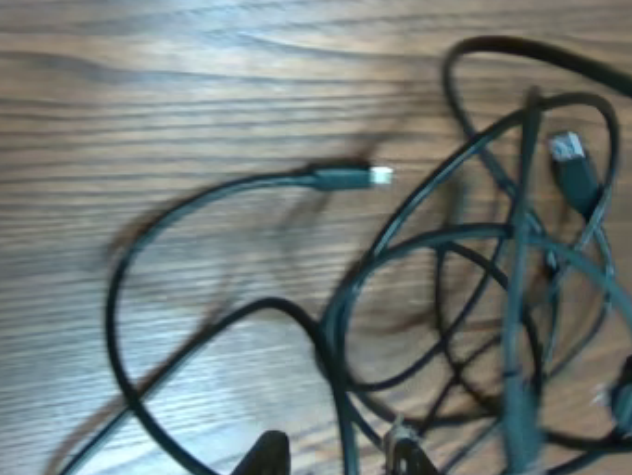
viewer distance to the spot at pixel <479, 188>: 266 mm
the spot at pixel <121, 138> range from camera: 216 mm
depth to the spot at pixel <582, 184>: 271 mm
the spot at pixel <236, 242> range from camera: 241 mm
front-most of the spot at pixel <429, 182>, the spot at pixel <136, 82>: the spot at pixel <136, 82>
point-to-point distance the spot at pixel <236, 242>–the spot at pixel <429, 182>: 85 mm
the spot at pixel <371, 342> depth from viewpoint: 275 mm
